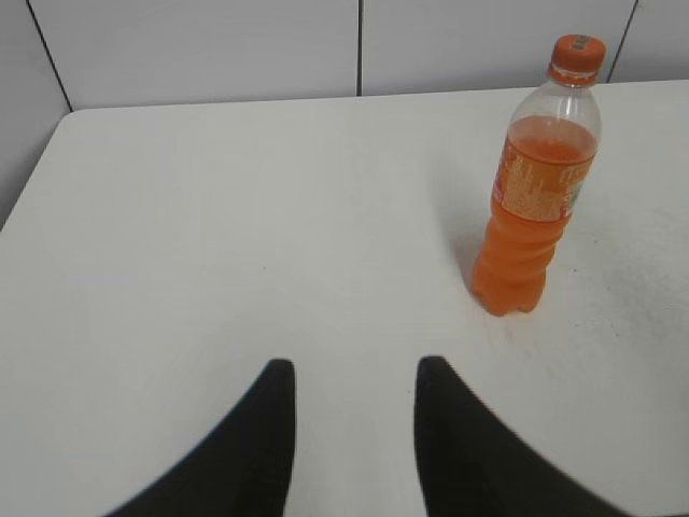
distance from the spot at pixel [503, 199] to the bottle at [533, 206]?
A. 9.4 cm
B. 3.7 cm
C. 5.9 cm
D. 2.4 cm
Answer: D
For the spot at pixel [354, 219] and the bottle at [533, 206], whose distance to the camera is larger?
A. the spot at pixel [354, 219]
B. the bottle at [533, 206]
Answer: A
Which of the spot at pixel [640, 305] and the spot at pixel [130, 44] is at the front, depth-wise?
A. the spot at pixel [130, 44]
B. the spot at pixel [640, 305]
Answer: B
